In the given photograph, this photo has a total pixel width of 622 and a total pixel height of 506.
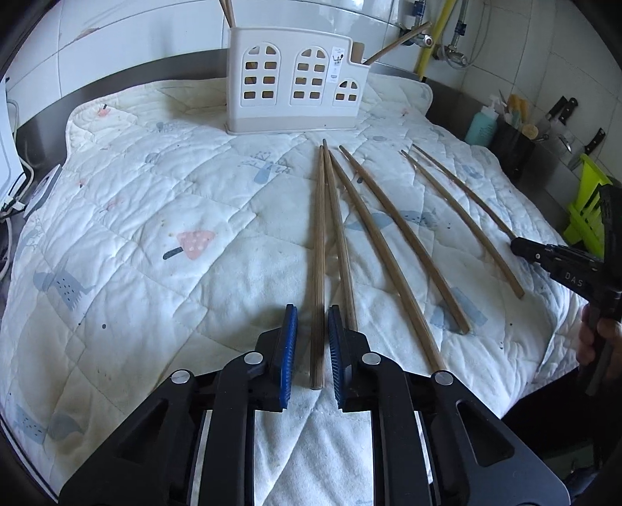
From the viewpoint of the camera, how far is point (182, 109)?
305 millimetres

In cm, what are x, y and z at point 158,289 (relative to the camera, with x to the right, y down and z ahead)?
(-9.2, 2.2, 11.9)

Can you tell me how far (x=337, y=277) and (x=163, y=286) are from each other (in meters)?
0.107

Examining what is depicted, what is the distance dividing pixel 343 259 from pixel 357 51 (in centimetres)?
32.8

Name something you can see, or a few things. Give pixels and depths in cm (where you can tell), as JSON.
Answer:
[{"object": "white quilted cloth", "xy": [156, 202], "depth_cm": 16.6}, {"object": "white utensil holder", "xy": [294, 80], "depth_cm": 23.5}, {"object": "green rack", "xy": [589, 202]}]

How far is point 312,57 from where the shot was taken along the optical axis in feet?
0.711

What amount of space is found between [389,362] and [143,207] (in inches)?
8.03

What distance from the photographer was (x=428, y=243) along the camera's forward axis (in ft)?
0.593

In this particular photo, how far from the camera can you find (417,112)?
0.486m

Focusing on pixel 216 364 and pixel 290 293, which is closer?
pixel 216 364

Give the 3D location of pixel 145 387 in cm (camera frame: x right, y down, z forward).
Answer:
(-8.3, 6.7, 8.2)

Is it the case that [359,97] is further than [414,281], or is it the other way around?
[359,97]

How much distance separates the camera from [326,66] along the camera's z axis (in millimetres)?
233

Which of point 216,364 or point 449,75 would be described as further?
point 449,75

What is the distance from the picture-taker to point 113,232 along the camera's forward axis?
0.139 meters

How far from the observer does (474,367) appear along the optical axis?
0.112 metres

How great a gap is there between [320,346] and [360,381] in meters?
0.047

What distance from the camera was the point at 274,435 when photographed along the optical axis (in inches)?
3.27
